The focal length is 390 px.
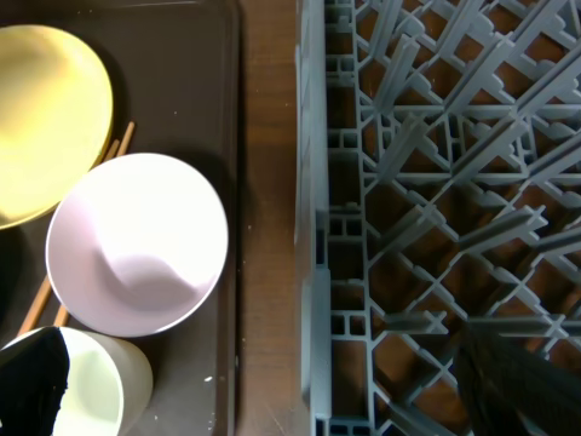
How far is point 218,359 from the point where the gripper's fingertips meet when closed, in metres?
0.187

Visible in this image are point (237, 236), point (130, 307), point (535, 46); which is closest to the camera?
point (130, 307)

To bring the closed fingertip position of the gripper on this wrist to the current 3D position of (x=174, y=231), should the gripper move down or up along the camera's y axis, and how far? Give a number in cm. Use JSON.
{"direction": "up", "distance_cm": 2.4}

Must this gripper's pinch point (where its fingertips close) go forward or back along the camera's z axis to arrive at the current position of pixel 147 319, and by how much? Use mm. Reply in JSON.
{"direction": "forward", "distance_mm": 149}

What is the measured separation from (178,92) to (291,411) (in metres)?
0.259

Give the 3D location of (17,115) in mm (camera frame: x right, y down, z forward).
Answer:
(-234, -88, 313)

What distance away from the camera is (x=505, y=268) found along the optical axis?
28.4cm

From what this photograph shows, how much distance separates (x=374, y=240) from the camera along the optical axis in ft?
0.911

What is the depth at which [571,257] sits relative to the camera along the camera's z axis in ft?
0.941

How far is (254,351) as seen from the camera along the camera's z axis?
270mm

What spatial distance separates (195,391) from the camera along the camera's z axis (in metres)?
0.260

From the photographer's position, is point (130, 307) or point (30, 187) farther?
point (30, 187)

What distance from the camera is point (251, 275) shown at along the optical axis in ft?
0.931

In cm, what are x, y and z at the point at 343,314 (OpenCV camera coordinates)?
(3.4, 6.3, 26.2)

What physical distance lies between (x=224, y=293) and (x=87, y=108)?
19.4cm

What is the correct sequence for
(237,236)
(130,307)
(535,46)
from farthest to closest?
1. (535,46)
2. (237,236)
3. (130,307)

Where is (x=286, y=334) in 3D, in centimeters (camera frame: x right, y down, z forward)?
(-0.4, 8.1, 27.4)

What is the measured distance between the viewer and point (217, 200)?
0.247 m

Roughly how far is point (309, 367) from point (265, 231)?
0.429ft

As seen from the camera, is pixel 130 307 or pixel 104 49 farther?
pixel 104 49

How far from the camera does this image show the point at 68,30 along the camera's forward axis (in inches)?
13.30

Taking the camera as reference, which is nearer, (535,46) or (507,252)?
(507,252)

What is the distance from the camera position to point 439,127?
0.301 m

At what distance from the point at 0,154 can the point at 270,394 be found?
287 mm

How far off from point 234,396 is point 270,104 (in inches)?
8.75

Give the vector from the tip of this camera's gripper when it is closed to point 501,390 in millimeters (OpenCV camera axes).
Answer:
(52, 0, -12)

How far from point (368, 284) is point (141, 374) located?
0.161m
